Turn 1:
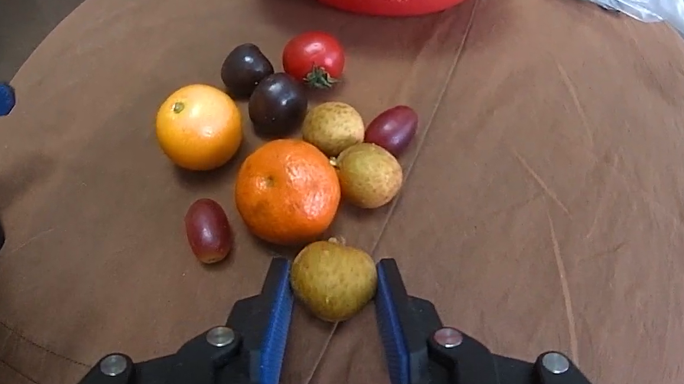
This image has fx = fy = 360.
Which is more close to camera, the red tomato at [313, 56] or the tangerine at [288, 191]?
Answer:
The tangerine.
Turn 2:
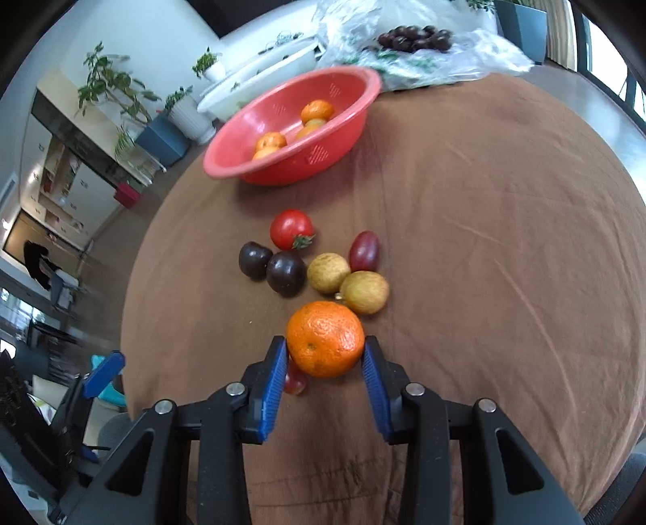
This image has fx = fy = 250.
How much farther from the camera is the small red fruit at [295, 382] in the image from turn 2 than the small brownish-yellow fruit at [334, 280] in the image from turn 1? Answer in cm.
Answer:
2.6 centimetres.
